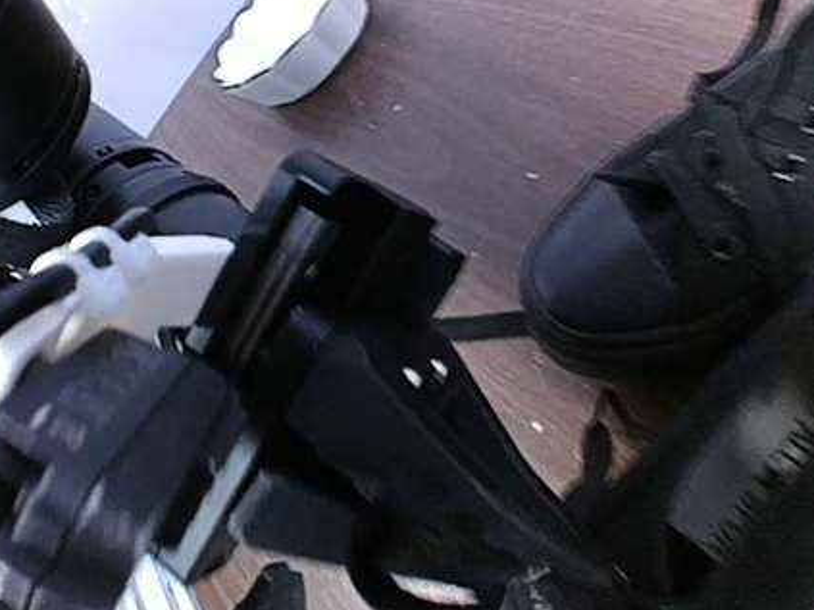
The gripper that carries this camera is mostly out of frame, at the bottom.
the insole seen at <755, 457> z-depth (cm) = 16.4
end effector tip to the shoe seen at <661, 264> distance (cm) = 13.2
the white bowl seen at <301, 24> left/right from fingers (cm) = left by 6.9
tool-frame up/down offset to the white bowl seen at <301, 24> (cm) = up by 4.9
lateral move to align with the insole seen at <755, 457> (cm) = right by 10.5
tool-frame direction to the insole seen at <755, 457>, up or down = down
